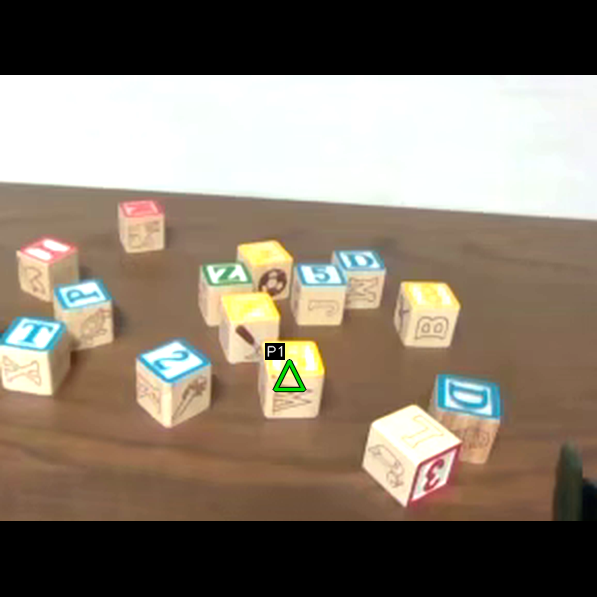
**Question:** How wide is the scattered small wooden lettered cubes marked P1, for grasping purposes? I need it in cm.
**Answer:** 3.2 centimeters

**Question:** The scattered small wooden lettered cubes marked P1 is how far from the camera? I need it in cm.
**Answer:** 34.8 centimeters

